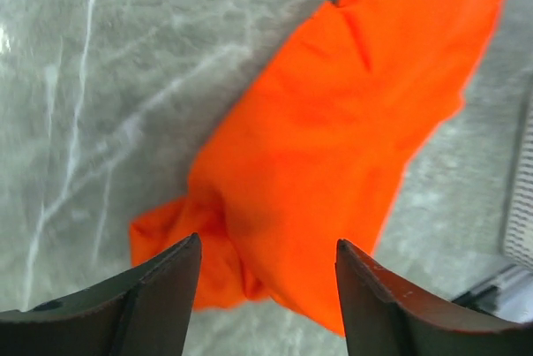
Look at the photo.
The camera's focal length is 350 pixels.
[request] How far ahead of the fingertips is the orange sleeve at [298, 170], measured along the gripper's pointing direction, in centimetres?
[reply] 7.6
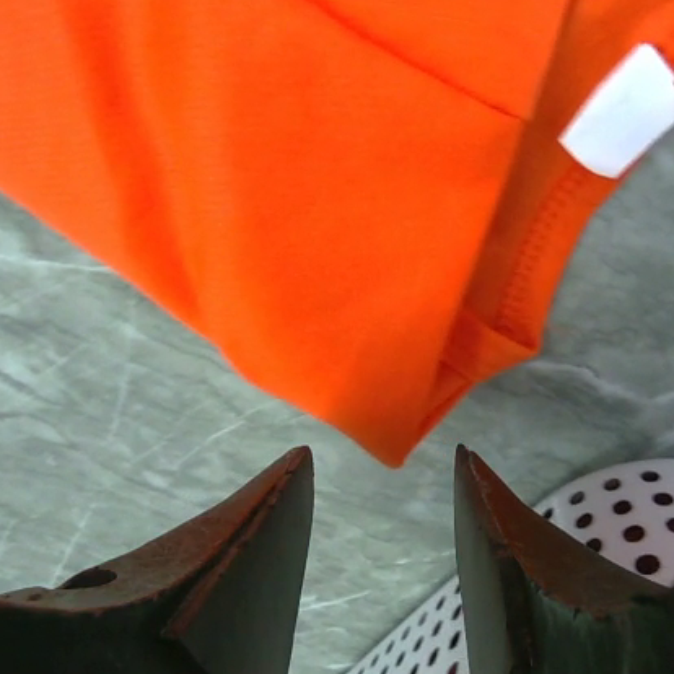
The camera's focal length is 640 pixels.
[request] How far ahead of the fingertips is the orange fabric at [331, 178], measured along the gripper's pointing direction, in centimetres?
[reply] 3.7
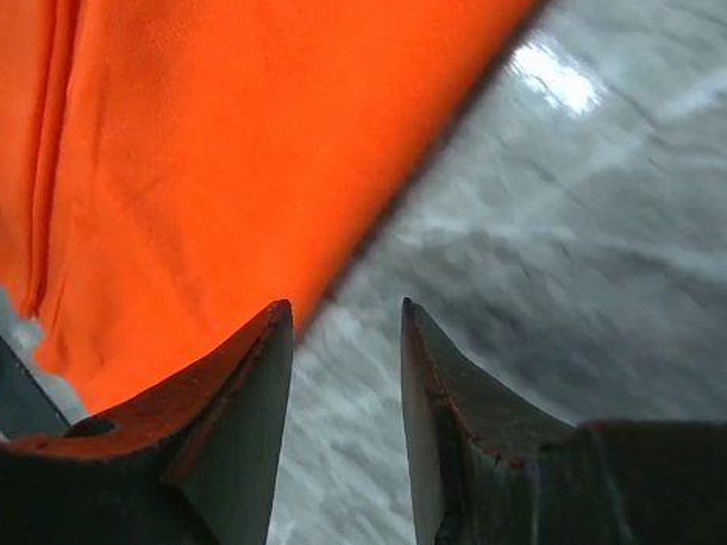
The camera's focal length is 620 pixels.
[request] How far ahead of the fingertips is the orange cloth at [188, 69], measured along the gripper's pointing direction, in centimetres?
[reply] 6.2
